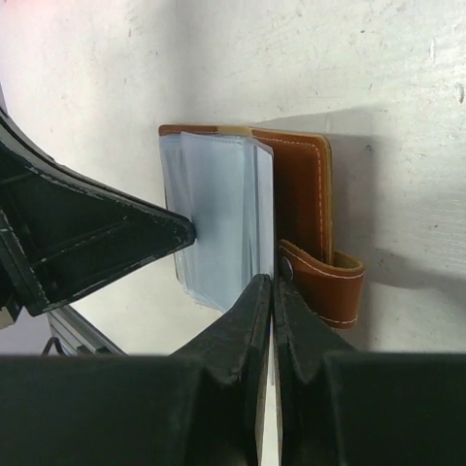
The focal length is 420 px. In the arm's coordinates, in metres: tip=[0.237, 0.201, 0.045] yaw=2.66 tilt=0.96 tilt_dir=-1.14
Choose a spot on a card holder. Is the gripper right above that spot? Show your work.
Card holder: pixel (329, 271)
Going straight down, the gripper lands at: (323, 263)
Error right in the picture ≈ 0.013 m
Error up in the picture ≈ 0.005 m
Picture right, in the arm's axes = (cos(yaw), sin(yaw)) = (cos(2.66), sin(2.66)) = (-0.886, 0.463)
Picture up, in the arm's axes = (-sin(yaw), cos(yaw)) = (-0.463, -0.886)
Move = error right * picture right + error up * picture up = 0.013 * (-0.886, 0.463) + 0.005 * (-0.463, -0.886) = (-0.014, 0.002) m
Goal = tip + move = (0.237, 0.201) + (-0.014, 0.002) = (0.223, 0.203) m
Length of the move = sqrt((-0.014)^2 + 0.002^2) = 0.014 m
Lined up (within 0.02 m)? 0.014 < 0.02, so yes
